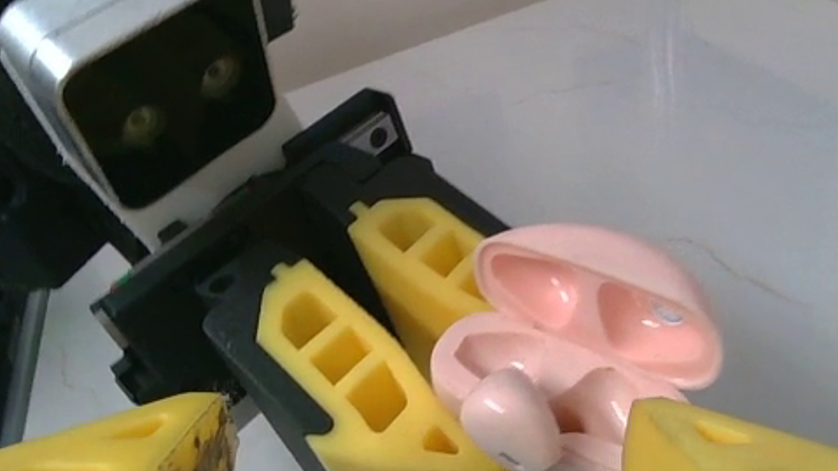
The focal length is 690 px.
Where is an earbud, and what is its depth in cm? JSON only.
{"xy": [513, 414], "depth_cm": 10.0}
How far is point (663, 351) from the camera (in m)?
0.115
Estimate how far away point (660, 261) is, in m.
0.113
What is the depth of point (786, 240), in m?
0.391
